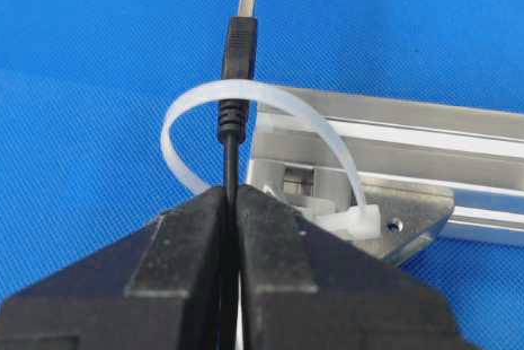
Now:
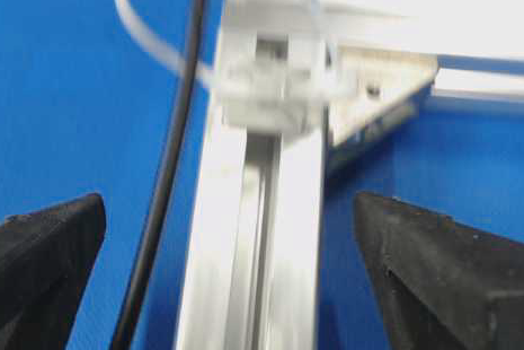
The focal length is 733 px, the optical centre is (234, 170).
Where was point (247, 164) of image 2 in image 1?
hidden
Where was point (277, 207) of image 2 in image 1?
hidden
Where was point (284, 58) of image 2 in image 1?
[309, 188]
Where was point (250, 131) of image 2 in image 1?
hidden
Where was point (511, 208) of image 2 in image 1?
[518, 333]
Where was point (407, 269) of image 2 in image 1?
on the gripper
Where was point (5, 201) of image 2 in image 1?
hidden
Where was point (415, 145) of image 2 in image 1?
[427, 269]
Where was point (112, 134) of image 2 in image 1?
hidden
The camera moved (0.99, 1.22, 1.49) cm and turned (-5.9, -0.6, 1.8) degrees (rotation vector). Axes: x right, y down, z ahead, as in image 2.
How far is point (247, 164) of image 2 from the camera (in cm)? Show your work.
In image 1: hidden, so can't triangulate
Depth by eye: about 17.0 cm
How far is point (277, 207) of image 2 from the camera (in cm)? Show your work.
In image 1: hidden, so can't triangulate
Depth by eye: about 16.3 cm
